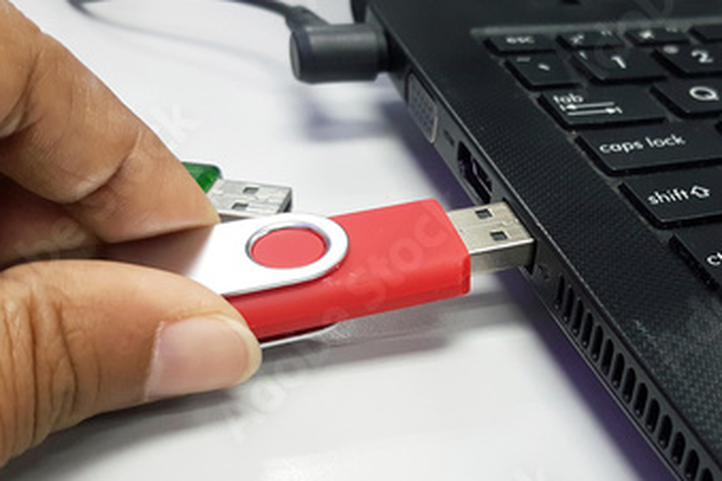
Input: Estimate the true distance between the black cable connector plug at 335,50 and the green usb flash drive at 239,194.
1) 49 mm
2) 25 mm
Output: 1) 49 mm
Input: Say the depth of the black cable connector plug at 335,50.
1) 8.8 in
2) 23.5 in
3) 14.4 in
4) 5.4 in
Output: 1) 8.8 in
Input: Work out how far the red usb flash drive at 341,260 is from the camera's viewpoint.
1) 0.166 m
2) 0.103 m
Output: 1) 0.166 m
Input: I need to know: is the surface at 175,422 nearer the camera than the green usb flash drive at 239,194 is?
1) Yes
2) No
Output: 1) Yes
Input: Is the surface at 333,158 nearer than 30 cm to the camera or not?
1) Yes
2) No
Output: 1) Yes
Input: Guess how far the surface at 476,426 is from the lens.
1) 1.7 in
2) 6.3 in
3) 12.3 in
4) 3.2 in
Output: 2) 6.3 in
